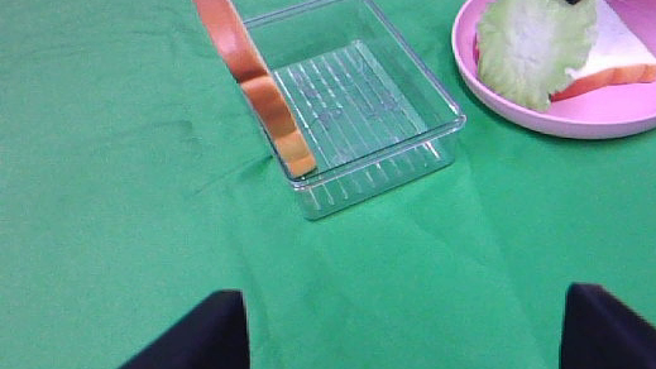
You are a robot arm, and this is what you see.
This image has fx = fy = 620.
[request] Assuming the gripper stays put, which way should the plate at [613, 111] be moved to align with it? Answer left or right.
Options: left | right
[reply] left
[request] Would going 30 cm forward take the gripper's fingertips beyond the lettuce?
Options: No | Yes
[reply] No
[request] Hey, how would you shift the lettuce at [535, 37] so it ends up where the plate at [613, 111] is? Use the camera's left/right, up/down and forward/back.
Options: 6.5 cm right; 5.6 cm down; 1.4 cm forward | 6.5 cm left; 5.6 cm up; 1.4 cm forward | 6.5 cm left; 5.6 cm down; 1.4 cm forward | 6.5 cm right; 5.6 cm up; 1.4 cm forward
[reply] 6.5 cm right; 5.6 cm down; 1.4 cm forward
